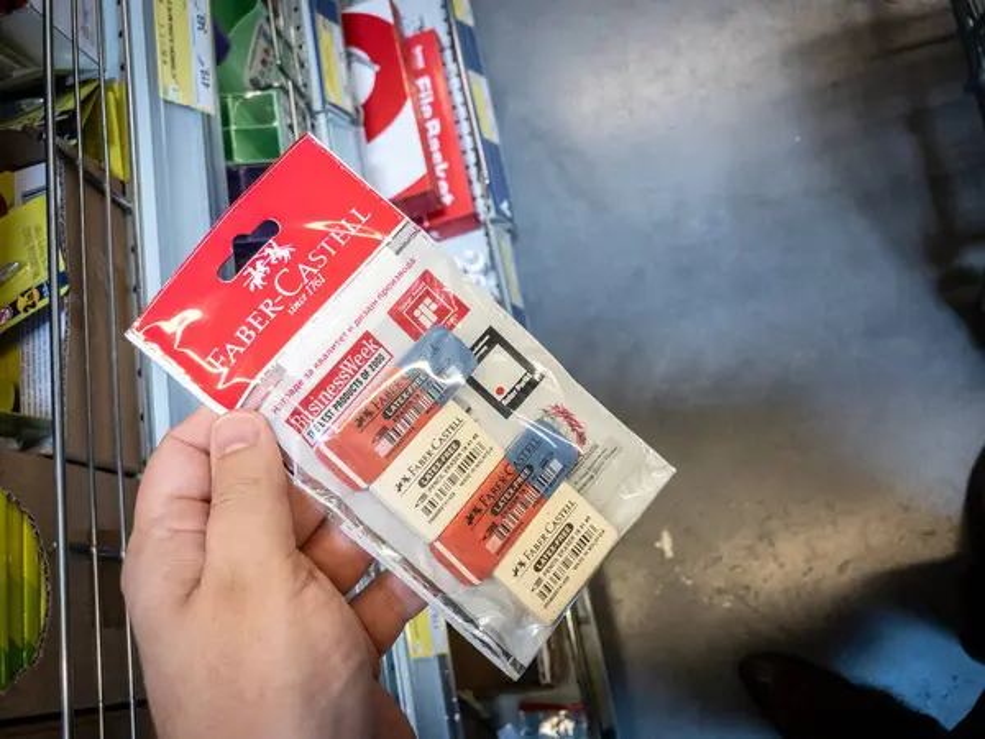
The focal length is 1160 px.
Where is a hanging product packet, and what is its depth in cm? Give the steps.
Pixel: (404, 403)
Edge pixels: (217, 225), (586, 580)
Size in pixels = √((586 − 217)² + (580 − 225)²) = 512 px
Real size ≈ 14.8 cm
Depth = focal length × real size ÷ size in pixels = 1160 × 14.8 ÷ 512 = 33.5 cm
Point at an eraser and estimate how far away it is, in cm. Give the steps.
Pixel: (504, 503)
Edge pixels: (452, 572), (558, 436)
Size in pixels = √((558 − 452)² + (572 − 436)²) = 172 px
Real size ≈ 5.0 cm
Depth = focal length × real size ÷ size in pixels = 1160 × 5.0 ÷ 172 = 33.7 cm
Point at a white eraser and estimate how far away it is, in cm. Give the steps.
Pixel: (557, 554)
Edge pixels: (524, 605), (588, 504)
Size in pixels = √((588 − 524)² + (605 − 504)²) = 120 px
Real size ≈ 3.5 cm
Depth = focal length × real size ÷ size in pixels = 1160 × 3.5 ÷ 120 = 33.8 cm
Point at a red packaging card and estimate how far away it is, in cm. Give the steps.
Pixel: (270, 281)
Edge pixels: (171, 373), (355, 176)
Size in pixels = √((355 − 171)² + (373 − 176)²) = 270 px
Real size ≈ 7.7 cm
Depth = focal length × real size ÷ size in pixels = 1160 × 7.7 ÷ 270 = 33.1 cm
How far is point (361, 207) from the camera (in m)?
0.339
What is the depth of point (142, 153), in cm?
39.4
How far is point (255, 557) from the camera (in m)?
0.325
